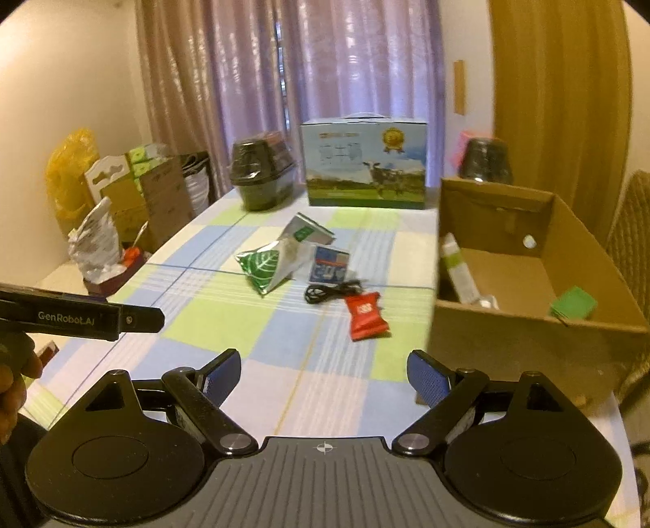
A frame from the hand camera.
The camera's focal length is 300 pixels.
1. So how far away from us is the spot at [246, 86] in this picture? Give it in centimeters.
Around 139.0 centimeters.
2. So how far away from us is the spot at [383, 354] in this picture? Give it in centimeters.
Around 33.9 centimeters.
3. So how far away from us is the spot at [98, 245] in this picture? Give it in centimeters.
Around 101.5 centimeters.
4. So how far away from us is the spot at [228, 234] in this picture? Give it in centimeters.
Around 63.4 centimeters.
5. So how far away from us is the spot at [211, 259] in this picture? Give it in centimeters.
Around 55.5 centimeters.
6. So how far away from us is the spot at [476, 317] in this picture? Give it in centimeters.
Around 19.8 centimeters.
